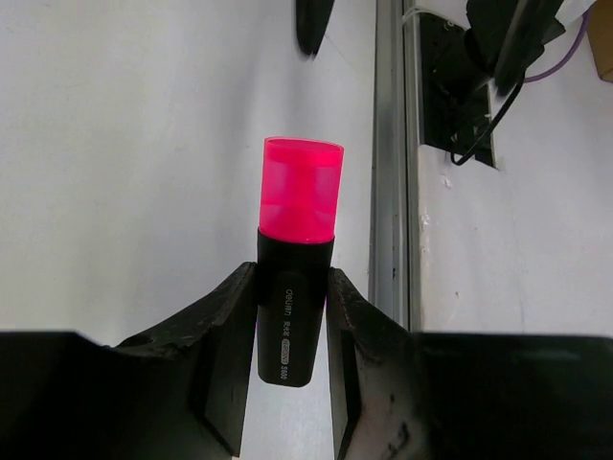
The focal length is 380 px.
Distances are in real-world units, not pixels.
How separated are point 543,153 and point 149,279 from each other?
1.763 ft

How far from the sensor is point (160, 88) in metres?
0.337

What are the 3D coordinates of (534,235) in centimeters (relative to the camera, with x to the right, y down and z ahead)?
(29.4, 0.2, 48.0)

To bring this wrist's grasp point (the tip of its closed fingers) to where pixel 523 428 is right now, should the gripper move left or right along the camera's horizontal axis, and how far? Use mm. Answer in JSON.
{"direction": "right", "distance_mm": 23}

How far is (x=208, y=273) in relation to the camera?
31.3 cm

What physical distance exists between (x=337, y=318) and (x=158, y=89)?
0.320m

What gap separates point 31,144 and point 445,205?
39.8 cm

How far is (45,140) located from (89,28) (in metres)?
0.114

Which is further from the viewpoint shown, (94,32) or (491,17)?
(491,17)

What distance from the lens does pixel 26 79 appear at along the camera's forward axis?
11.68 inches

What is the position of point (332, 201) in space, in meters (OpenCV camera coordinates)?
(0.009, -0.011, 0.126)

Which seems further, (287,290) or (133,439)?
(287,290)

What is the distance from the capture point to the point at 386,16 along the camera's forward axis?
1.585ft

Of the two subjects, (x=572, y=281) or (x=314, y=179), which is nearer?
(x=314, y=179)

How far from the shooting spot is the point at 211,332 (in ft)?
0.267

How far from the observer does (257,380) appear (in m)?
0.084

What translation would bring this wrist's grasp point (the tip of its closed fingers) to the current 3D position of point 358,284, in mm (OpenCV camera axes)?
(57, 32, 215)

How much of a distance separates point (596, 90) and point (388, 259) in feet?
1.776

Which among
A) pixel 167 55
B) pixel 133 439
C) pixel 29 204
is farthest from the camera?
pixel 167 55

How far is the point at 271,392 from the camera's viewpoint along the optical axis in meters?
0.303

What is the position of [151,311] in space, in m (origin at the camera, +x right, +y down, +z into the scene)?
(-0.119, 0.061, 0.289)

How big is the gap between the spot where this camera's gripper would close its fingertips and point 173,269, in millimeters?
185

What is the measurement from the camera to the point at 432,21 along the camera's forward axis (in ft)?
1.617

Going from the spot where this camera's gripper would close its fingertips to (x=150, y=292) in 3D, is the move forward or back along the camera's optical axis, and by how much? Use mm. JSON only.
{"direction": "forward", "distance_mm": 143}

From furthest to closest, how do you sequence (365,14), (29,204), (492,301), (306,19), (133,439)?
(365,14) > (492,301) > (29,204) > (306,19) > (133,439)

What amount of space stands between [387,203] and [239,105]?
0.603 feet

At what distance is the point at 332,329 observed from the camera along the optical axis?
0.085 m
